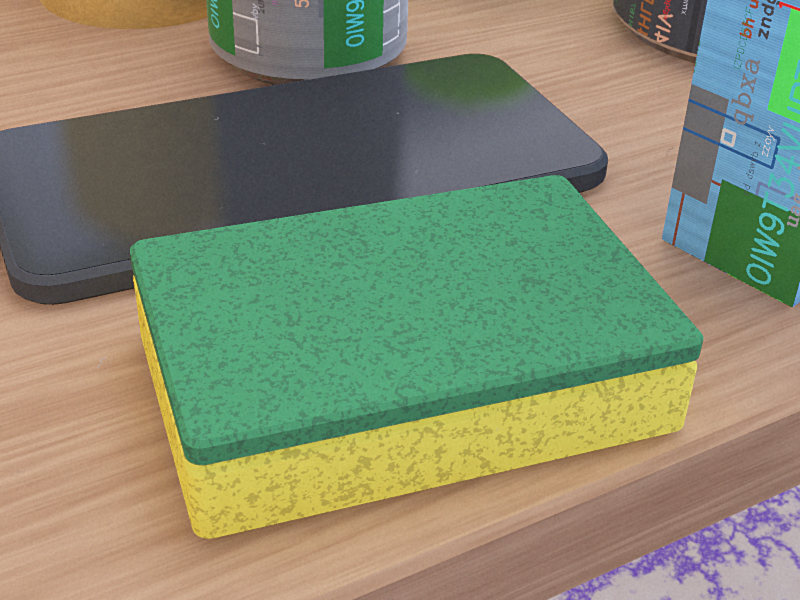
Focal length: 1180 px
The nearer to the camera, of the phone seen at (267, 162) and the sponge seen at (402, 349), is the sponge.
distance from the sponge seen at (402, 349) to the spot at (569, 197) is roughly 3 inches
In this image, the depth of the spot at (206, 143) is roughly 12 inches.
